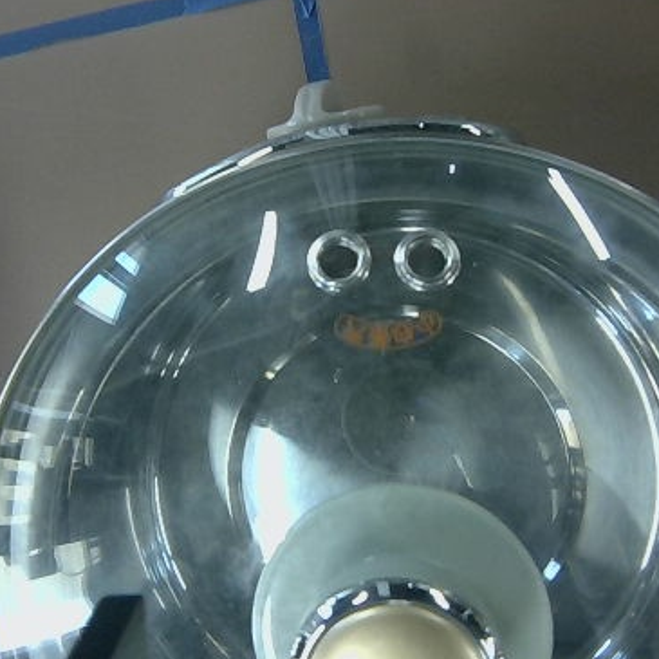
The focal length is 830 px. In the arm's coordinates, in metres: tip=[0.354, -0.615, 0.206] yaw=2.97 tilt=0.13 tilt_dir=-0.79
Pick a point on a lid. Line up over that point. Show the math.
Lid: pixel (547, 365)
Going straight down, the gripper lands at: (397, 589)
Error right in the image ≈ 0.048 m
Error up in the image ≈ 0.032 m
Image right, in the arm's axes = (cos(yaw), sin(yaw)) = (cos(2.97), sin(2.97)) = (-0.985, 0.171)
Image up, in the arm's axes = (-sin(yaw), cos(yaw)) = (-0.171, -0.985)
Move = error right · image right + error up · image up = 0.048 · (-0.985, 0.171) + 0.032 · (-0.171, -0.985) = (-0.053, -0.023) m
Goal = tip + move = (0.354, -0.615) + (-0.053, -0.023) = (0.301, -0.638) m
Distance to move = √((-0.053)² + (-0.023)²) = 0.058 m
Lined up already (within 0.02 m)? 0.058 ≥ 0.02, so no
